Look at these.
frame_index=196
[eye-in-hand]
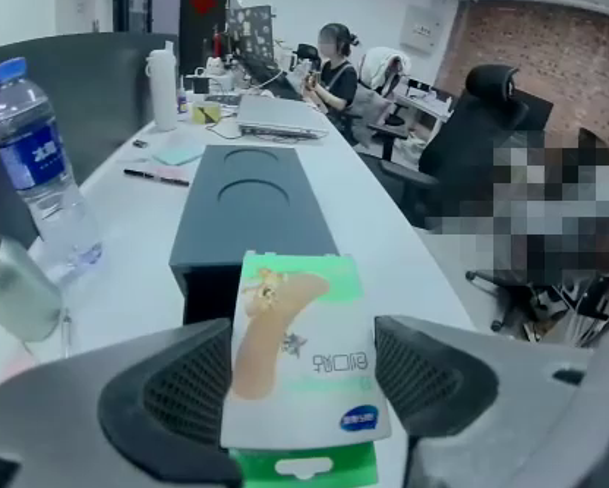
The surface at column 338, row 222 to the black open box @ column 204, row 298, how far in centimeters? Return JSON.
{"estimate_cm": 23.0}
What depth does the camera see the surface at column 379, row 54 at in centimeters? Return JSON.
{"estimate_cm": 131.6}
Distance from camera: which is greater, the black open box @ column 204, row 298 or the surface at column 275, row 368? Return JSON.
{"estimate": "black open box @ column 204, row 298"}
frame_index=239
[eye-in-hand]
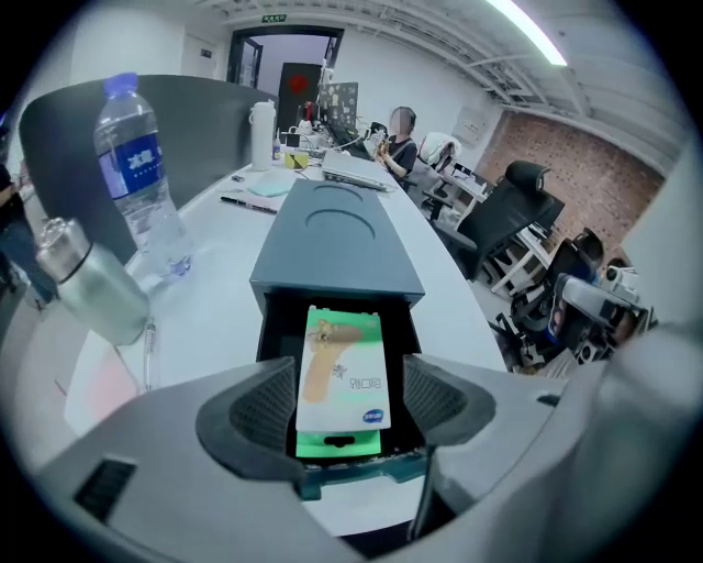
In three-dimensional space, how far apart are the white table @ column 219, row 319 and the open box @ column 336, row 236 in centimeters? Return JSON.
{"estimate_cm": 15.2}
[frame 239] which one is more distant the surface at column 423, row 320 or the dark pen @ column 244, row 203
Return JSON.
{"estimate": "dark pen @ column 244, row 203"}
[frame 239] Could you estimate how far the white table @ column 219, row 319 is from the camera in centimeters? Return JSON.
{"estimate_cm": 14.6}
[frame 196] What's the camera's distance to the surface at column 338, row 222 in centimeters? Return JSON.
{"estimate_cm": 34.5}
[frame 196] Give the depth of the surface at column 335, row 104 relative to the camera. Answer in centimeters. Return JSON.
{"estimate_cm": 131.6}
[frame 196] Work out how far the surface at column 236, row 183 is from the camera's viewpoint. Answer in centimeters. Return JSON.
{"estimate_cm": 25.3}
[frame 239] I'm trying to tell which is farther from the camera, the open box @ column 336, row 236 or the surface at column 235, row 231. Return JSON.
{"estimate": "surface at column 235, row 231"}
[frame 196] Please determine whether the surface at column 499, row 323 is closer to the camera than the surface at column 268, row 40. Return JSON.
{"estimate": false}
